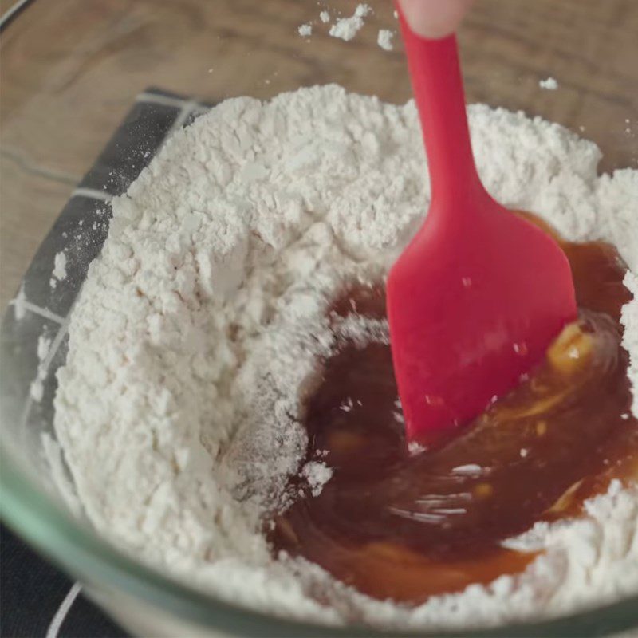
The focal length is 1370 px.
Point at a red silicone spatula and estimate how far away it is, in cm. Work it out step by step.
Pixel: (466, 271)
Edges: (450, 38), (476, 415)
Span in pixels = √((476 - 450)² + (415 - 38)²) = 378 px
Real span ≈ 11.2 cm
Distance = focal length × real span / span in pixels = 1370 × 11.2 / 378 = 40.6 cm
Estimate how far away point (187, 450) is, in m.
0.386
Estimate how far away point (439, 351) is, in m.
0.406
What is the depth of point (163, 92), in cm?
45.8
